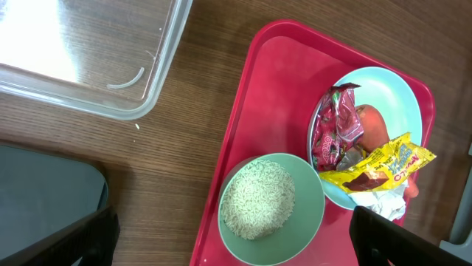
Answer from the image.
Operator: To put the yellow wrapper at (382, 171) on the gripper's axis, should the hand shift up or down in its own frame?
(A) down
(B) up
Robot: A
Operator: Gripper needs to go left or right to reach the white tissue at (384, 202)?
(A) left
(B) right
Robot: B
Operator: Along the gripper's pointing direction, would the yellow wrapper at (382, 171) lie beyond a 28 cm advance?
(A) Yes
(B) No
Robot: B
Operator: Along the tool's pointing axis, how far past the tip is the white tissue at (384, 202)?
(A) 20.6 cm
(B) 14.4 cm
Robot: B
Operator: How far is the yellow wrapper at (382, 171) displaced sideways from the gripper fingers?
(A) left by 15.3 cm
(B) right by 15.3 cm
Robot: B
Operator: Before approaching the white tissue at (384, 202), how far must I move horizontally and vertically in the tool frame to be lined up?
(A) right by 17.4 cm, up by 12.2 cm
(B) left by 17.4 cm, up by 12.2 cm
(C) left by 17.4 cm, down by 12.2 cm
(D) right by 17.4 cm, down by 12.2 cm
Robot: D
